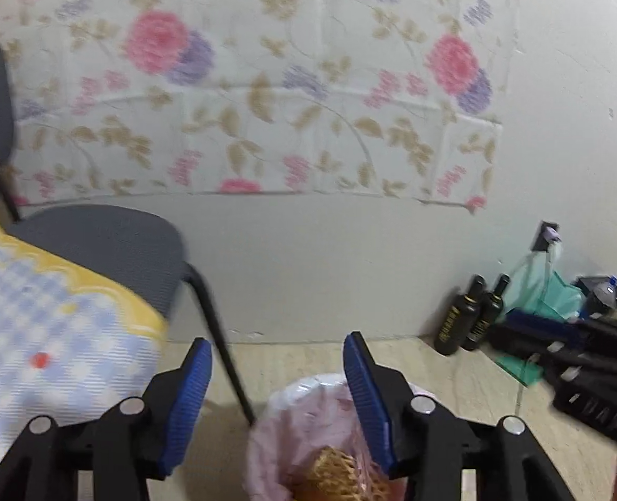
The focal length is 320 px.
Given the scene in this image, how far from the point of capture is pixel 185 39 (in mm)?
395

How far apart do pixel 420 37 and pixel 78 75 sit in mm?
578

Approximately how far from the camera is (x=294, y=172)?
0.549 m

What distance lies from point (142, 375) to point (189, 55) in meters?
0.453

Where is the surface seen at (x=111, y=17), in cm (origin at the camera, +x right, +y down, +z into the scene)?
(-29.9, -38.3, 34.4)

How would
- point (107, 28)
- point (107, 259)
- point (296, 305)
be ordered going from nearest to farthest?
point (107, 259) → point (107, 28) → point (296, 305)

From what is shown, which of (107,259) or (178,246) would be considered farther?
(178,246)

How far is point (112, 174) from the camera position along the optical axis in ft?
1.626

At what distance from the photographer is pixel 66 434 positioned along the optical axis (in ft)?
0.185

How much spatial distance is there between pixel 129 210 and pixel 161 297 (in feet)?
0.521

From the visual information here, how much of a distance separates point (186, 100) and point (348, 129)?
0.886ft

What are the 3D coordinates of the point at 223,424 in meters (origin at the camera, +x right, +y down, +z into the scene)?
(-0.171, 0.364, 0.588)

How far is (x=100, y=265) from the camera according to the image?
26.1 cm

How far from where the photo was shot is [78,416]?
0.154 meters

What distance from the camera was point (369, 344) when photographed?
81.8 cm

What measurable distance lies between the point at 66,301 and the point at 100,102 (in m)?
0.387

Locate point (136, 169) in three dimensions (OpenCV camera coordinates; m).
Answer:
(-0.299, -0.148, 0.500)

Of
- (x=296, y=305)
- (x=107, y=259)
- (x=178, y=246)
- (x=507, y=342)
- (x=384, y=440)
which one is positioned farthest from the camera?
(x=296, y=305)

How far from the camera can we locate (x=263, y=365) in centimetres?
73.1

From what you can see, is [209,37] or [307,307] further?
[307,307]

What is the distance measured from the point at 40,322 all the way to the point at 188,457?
475 mm

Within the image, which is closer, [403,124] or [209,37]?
[209,37]

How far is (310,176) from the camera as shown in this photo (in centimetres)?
55.7
